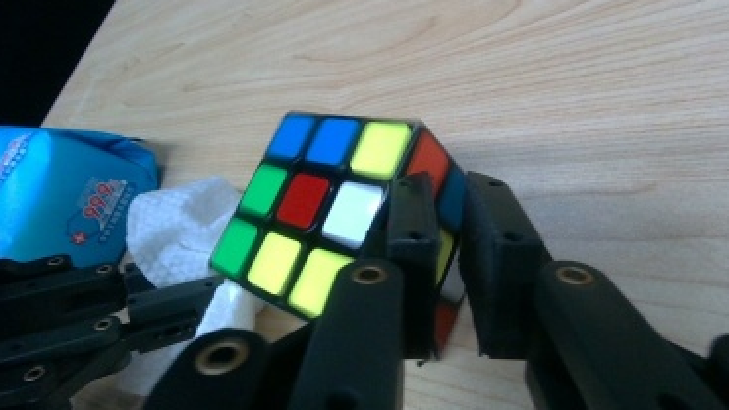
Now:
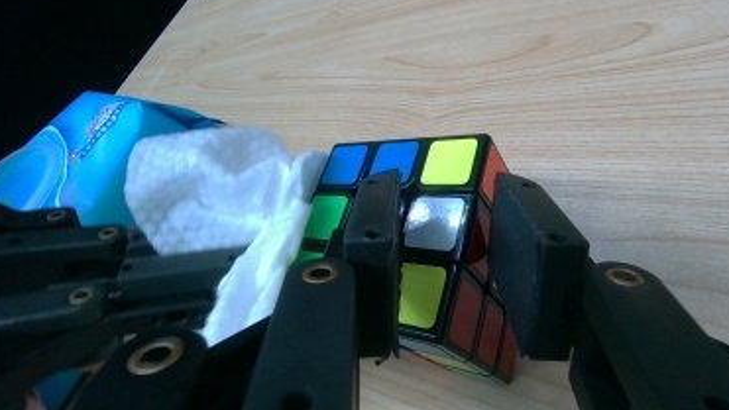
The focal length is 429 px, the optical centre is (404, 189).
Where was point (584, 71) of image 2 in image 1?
[465, 48]
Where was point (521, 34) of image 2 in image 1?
[411, 18]
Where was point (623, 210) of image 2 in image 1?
[499, 176]
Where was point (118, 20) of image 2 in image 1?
[37, 45]
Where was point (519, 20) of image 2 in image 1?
[409, 5]
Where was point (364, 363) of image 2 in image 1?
hidden
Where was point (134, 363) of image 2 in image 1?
on the gripper
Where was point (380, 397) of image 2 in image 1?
hidden
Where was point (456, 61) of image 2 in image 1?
[356, 52]
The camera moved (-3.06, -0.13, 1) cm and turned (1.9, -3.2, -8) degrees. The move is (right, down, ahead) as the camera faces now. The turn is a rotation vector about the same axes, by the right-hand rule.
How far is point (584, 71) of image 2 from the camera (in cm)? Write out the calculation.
In image 1: (465, 48)
Lens distortion: small
With the camera's turn undone = (465, 48) rotated by (-1.9, 3.2, 8) degrees = (507, 74)
Shift in x = 507 - 584 = -77 px
Pixels from centre = 507 - 404 = 103 px
Depth = (focal length × move right - pixels from centre × move ahead) / shift = (429 × (-3.06) - 103 × 1) / (-77) = (-1312.74 - 103) / (-77) = -1415.74 / (-77) = 18.4 cm
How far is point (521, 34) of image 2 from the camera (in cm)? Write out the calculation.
In image 1: (411, 18)
Lens distortion: small
With the camera's turn undone = (411, 18) rotated by (-1.9, 3.2, 8) degrees = (457, 38)
Shift in x = 457 - 521 = -64 px
Pixels from centre = 457 - 404 = 53 px
Depth = (focal length × move right - pixels from centre × move ahead) / shift = (429 × (-3.06) - 53 × 1) / (-64) = (-1312.74 - 53) / (-64) = -1365.74 / (-64) = 21.3 cm
